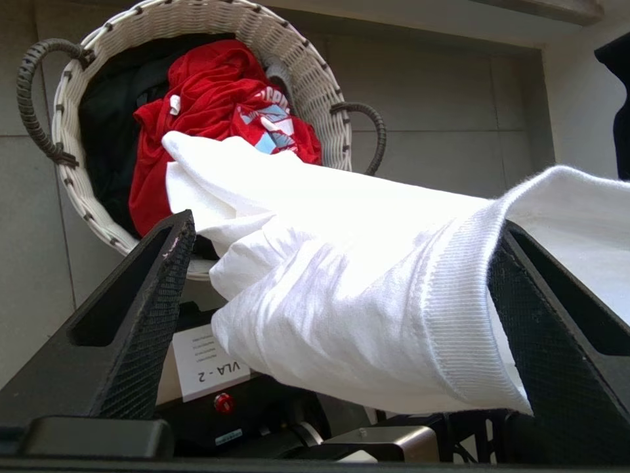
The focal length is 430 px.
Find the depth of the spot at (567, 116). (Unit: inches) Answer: 52.5 in.
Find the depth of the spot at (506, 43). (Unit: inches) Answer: 49.9 in.
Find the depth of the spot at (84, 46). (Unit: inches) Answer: 18.7 in.
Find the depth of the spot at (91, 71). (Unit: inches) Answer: 19.9 in.
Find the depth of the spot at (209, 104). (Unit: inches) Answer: 20.7 in.
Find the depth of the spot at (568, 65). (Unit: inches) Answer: 51.5 in.
